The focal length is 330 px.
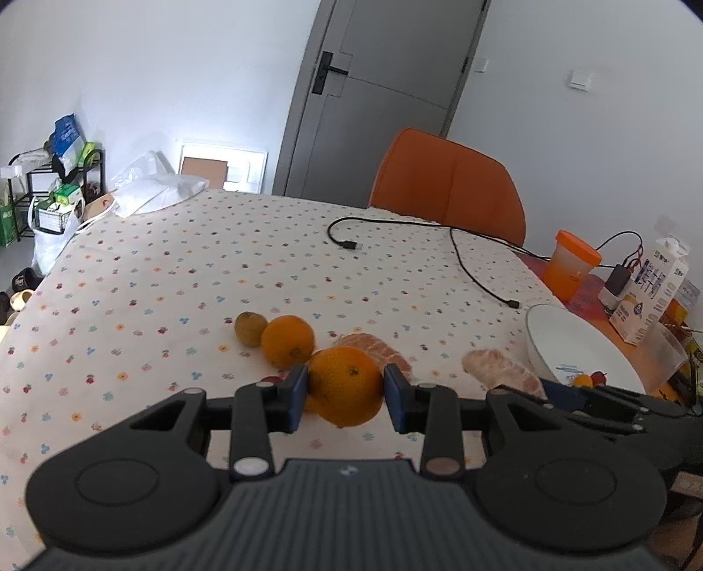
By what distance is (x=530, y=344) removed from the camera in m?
0.29

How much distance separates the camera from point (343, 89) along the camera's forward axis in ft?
4.71

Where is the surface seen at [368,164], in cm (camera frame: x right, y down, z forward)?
(11.1, -71.6, 171.8)

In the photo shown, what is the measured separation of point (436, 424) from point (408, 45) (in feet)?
6.11

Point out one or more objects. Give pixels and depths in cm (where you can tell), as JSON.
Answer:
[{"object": "kiwi", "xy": [251, 329], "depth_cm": 23.7}, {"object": "orange chair", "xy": [448, 185], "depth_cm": 81.8}, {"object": "black USB cable", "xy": [462, 259]}, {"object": "milk carton", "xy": [655, 286]}, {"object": "orange cup", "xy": [571, 264], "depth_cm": 48.9}]

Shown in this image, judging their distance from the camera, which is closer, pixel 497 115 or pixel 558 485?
pixel 558 485

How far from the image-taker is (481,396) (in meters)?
0.27

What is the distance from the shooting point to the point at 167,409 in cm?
8.1

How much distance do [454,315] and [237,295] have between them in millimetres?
238

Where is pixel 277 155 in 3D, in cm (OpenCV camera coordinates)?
(-37.6, -72.9, 159.0)

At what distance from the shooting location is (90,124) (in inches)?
46.11

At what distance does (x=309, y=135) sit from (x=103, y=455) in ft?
5.68

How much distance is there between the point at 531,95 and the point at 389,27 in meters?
0.80

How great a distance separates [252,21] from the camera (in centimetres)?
112.7

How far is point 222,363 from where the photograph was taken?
22.4 centimetres

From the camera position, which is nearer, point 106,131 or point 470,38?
point 106,131

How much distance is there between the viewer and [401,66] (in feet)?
4.62
